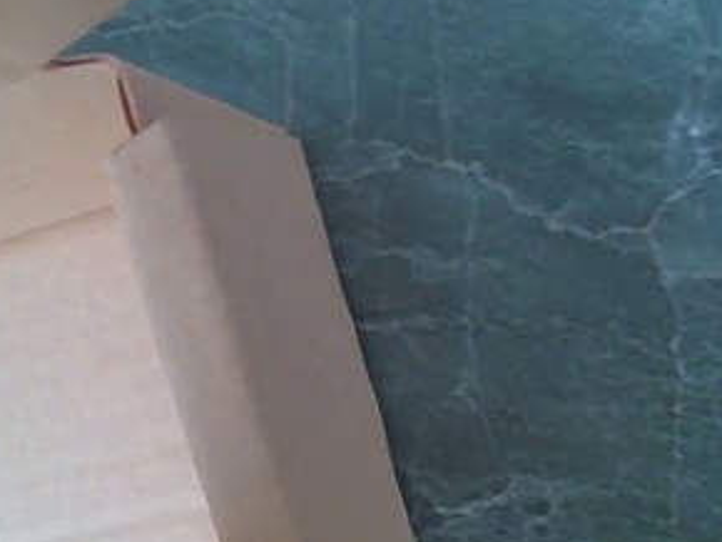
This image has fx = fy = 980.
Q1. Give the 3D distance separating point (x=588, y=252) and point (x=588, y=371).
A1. 1.3cm.

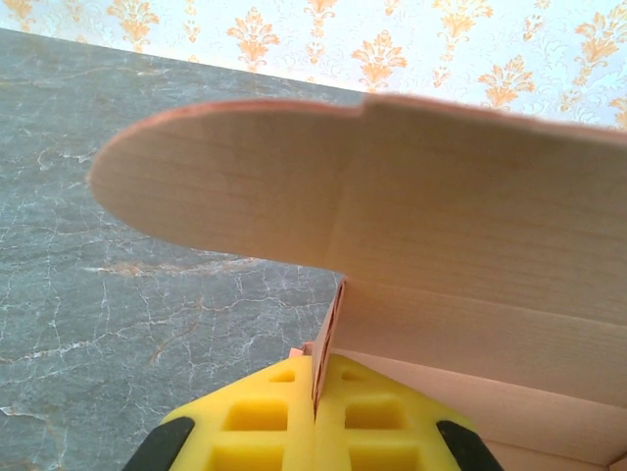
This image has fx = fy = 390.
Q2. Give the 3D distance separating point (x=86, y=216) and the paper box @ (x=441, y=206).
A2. 25.4cm.

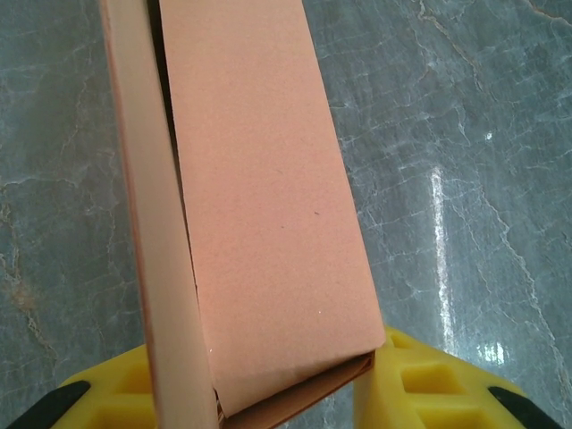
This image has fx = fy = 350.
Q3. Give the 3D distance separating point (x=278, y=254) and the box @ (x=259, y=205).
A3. 1.1cm.

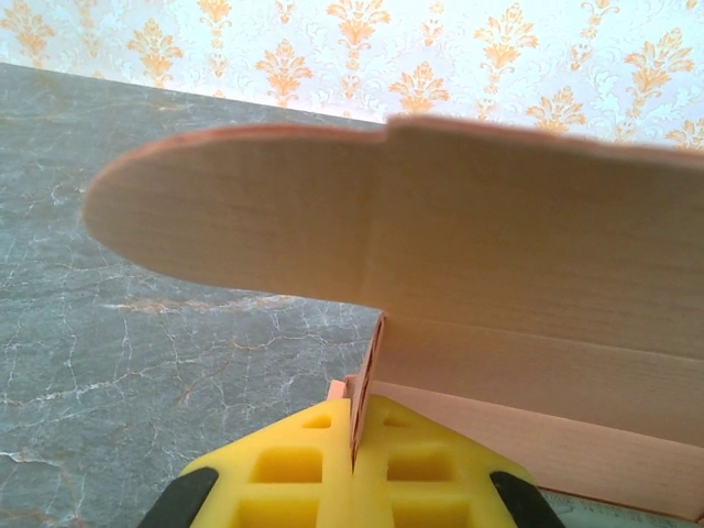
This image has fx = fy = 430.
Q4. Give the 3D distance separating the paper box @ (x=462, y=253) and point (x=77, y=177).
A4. 33.7cm.

